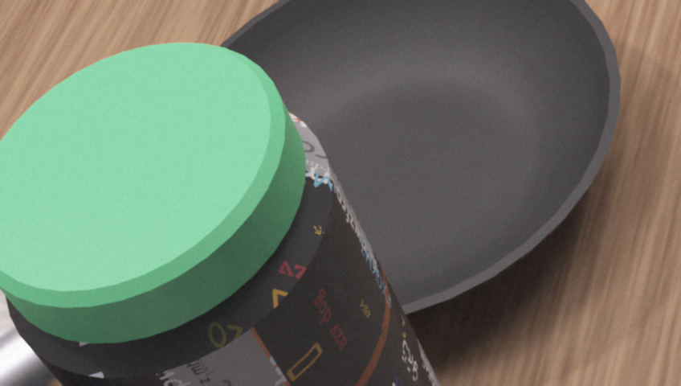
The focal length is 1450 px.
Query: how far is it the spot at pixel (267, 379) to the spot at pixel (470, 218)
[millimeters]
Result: distance from the spot at pixel (267, 379) to the spot at pixel (470, 218) is roughly 157 mm
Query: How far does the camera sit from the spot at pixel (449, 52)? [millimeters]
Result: Along the camera's viewing axis, the spot at pixel (449, 52) is 449 mm out.
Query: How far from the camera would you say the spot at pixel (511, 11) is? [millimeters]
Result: Judging by eye, the spot at pixel (511, 11) is 436 mm from the camera.
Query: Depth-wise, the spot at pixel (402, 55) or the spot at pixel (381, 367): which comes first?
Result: The spot at pixel (402, 55) and the spot at pixel (381, 367) differ in depth, and the closer of them is the spot at pixel (381, 367).
